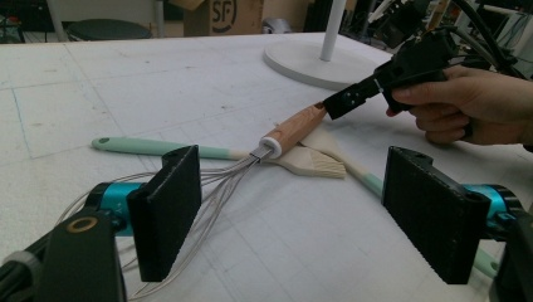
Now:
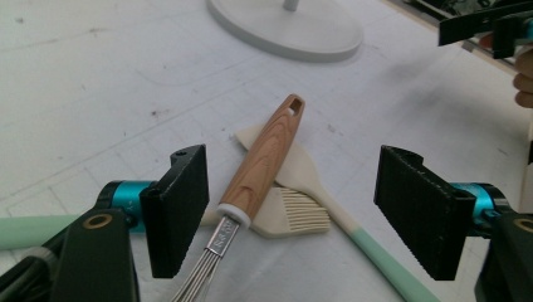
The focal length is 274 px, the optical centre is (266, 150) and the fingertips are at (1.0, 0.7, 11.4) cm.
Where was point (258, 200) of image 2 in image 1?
[287, 141]
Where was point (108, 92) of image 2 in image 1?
[195, 95]
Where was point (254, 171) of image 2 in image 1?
[284, 125]
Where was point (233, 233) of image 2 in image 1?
[267, 152]
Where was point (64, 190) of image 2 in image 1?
[167, 134]
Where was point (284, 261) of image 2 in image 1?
[309, 188]
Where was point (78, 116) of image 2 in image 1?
[177, 104]
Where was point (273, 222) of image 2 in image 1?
[300, 162]
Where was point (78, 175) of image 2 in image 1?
[175, 129]
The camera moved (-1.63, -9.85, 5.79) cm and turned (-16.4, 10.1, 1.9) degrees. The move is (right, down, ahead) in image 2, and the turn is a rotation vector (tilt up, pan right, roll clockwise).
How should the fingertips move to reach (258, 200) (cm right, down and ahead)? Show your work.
Match in image 1: (287, 141)
Lens distortion: small
Corrected for the turn = (287, 141) rotated by (16.4, -10.1, -1.9) degrees = (236, 59)
Shift in y = 59 - 200 = -141 px
Pixels from centre = 59 - 150 = -91 px
Depth = (focal length * move down - pixels from centre * move ahead) / shift = (274 * (-9.85) - (-91) * 5.79) / (-141) = (-2698.9 - (-526.89)) / (-141) = -2172.01 / (-141) = 15.4 cm
Right of the camera = (x - centre x) * depth / focal length = (258 - 266) * 15.4 / 274 = -0.4 cm
Down from the camera = (y - centre y) * depth / focal length = (200 - 150) * 15.4 / 274 = 2.8 cm
From the fingertips = (right, down, depth) - fingertips = (-0.4, 2.8, 15.4) - (1.0, 0.7, 11.4) = (-1.4, 2.1, 4.0) cm
Between the fingers? no
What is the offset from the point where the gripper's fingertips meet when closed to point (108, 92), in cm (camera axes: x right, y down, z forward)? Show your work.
Match in image 1: (195, 95)
Lens distortion: small
Corrected for the turn = (195, 95) rotated by (16.4, -10.1, -1.9) degrees = (125, 2)
Shift in y = 2 - 92 = -90 px
Pixels from centre = 2 - 150 = -148 px
Depth = (focal length * move down - pixels from centre * move ahead) / shift = (274 * (-9.85) - (-148) * 5.79) / (-90) = (-2698.9 - (-856.92)) / (-90) = -1841.98 / (-90) = 20.5 cm
Right of the camera: about -12.0 cm
Down from the camera: about -4.4 cm
From the fingertips = (right, down, depth) - fingertips = (-12.0, -4.4, 20.5) - (1.0, 0.7, 11.4) = (-13.0, -5.1, 9.1) cm
Between the fingers? no
